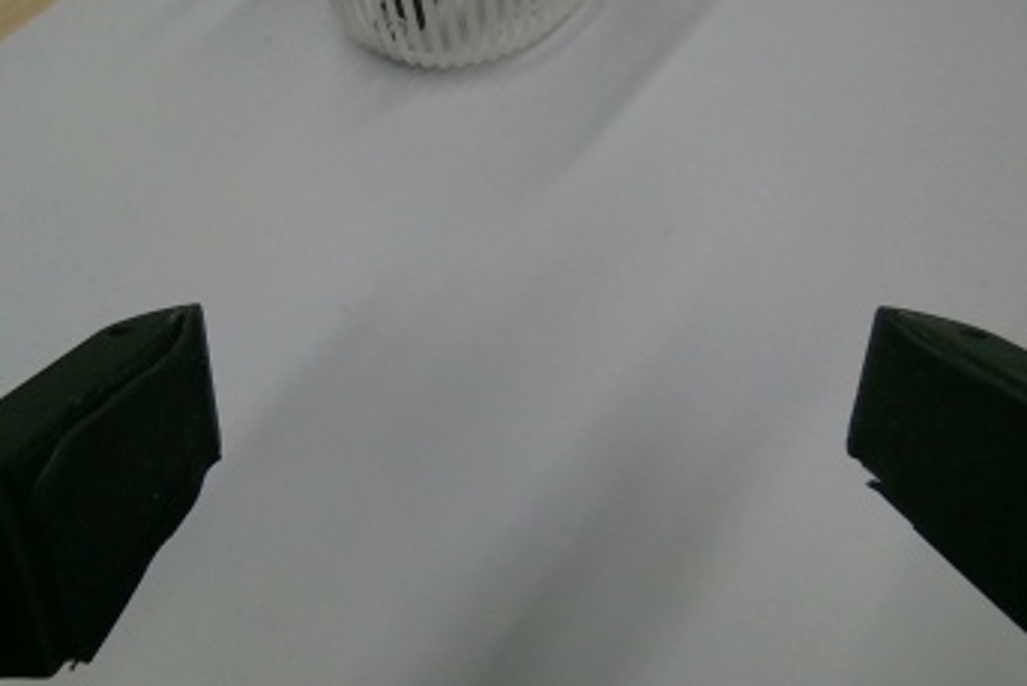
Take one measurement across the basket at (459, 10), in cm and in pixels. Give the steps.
True size ≈ 9.3 cm
Edge pixels: (336, 17), (570, 17)
Apparent size = 570 − 336 = 234 px
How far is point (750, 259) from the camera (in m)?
0.211
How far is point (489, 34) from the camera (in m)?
0.244
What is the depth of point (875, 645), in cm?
16.1
